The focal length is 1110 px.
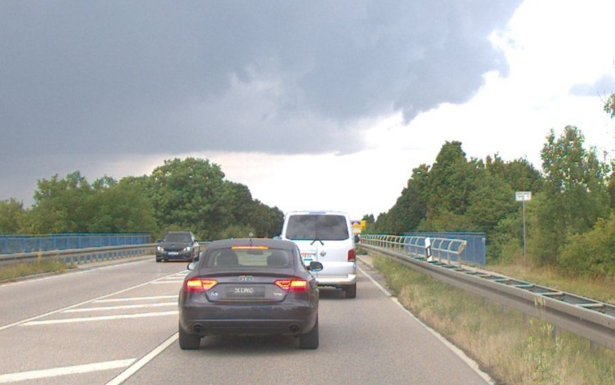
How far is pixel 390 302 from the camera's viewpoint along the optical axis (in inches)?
967

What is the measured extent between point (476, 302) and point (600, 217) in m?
13.1

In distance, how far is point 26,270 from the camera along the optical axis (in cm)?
3568

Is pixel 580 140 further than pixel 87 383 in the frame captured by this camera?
Yes

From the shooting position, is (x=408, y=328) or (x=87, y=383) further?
(x=408, y=328)

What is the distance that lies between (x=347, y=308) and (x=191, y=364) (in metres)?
9.74

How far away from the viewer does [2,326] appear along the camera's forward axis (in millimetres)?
18421

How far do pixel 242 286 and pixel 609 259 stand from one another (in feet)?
65.9

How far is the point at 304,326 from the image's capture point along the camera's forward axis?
13820mm

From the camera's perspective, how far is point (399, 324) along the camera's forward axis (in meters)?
18.5

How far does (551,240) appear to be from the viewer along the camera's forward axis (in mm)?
35970

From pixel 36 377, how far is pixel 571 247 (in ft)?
77.4

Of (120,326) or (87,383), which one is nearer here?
(87,383)

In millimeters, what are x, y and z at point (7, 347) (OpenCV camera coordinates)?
(-4007, 1971, 14975)

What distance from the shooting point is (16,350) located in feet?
47.6

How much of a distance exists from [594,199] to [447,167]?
41866mm

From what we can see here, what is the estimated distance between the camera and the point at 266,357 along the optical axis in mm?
13698

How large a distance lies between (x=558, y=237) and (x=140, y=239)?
38249mm

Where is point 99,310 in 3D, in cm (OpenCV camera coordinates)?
(-407, 221, 2190)

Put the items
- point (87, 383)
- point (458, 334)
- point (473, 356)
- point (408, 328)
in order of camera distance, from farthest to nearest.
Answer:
point (408, 328) > point (458, 334) > point (473, 356) > point (87, 383)

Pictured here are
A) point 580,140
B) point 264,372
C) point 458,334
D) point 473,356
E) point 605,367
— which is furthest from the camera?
point 580,140

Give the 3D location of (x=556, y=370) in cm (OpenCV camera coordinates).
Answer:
(240, 163, 1056)

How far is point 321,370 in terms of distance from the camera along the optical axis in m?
12.4
